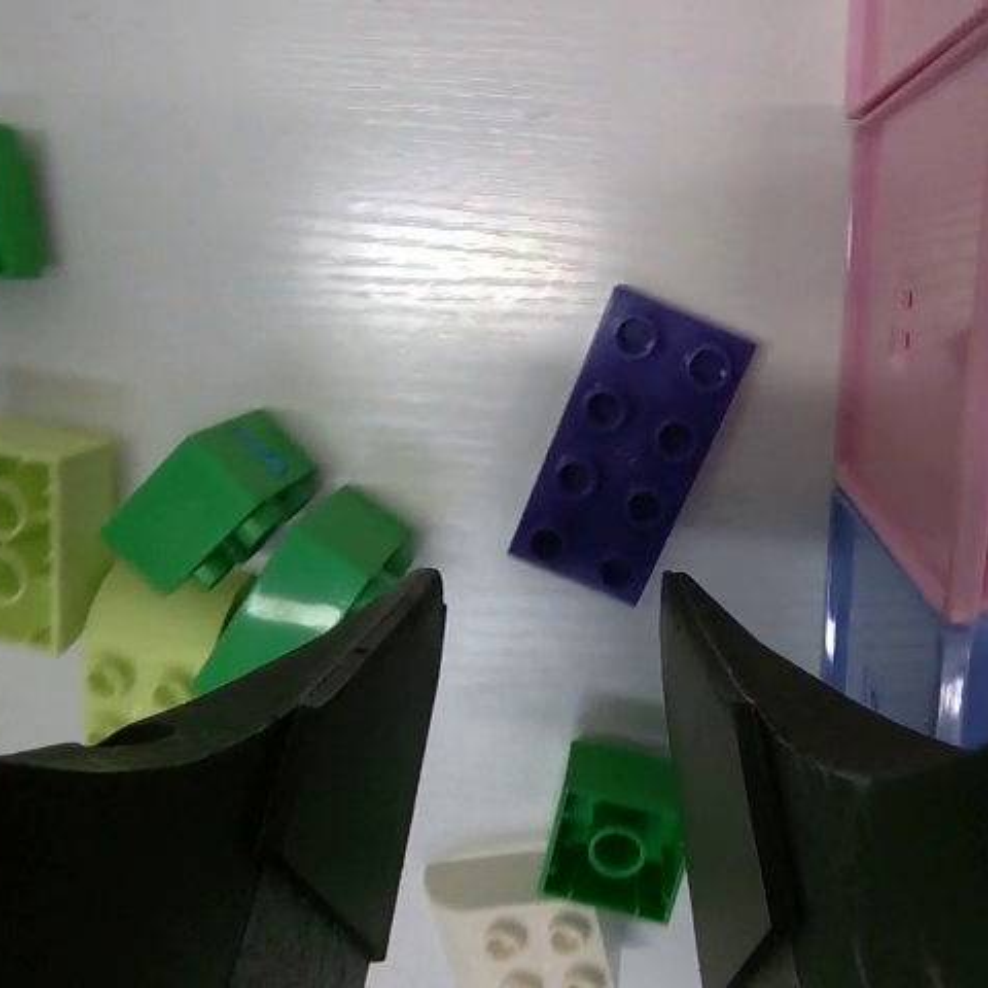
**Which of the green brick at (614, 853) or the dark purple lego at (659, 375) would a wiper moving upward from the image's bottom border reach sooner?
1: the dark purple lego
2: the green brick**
2: the green brick

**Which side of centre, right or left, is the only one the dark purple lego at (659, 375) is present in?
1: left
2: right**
2: right

